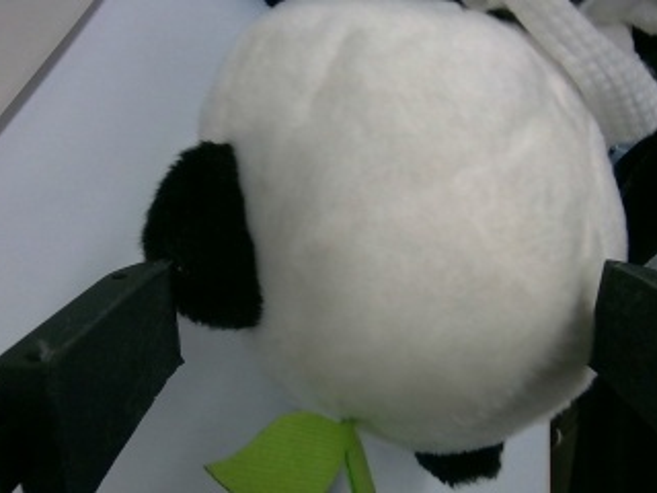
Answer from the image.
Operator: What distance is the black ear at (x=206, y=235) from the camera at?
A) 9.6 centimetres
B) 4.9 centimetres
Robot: A
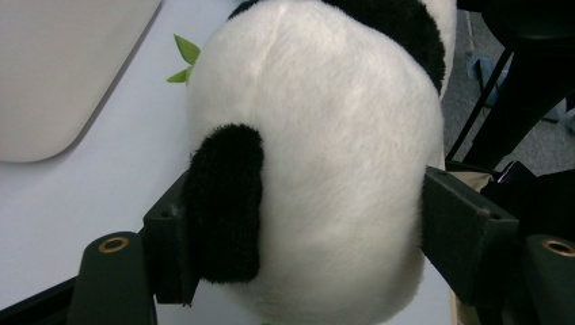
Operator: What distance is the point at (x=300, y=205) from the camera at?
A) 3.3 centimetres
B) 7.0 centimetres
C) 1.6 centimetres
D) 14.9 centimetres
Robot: B
